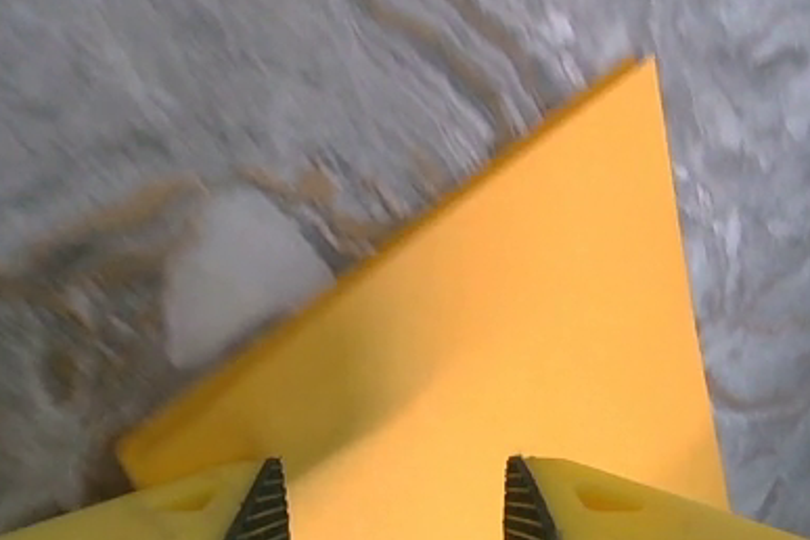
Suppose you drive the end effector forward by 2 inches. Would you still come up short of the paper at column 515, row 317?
No
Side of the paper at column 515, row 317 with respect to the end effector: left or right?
right
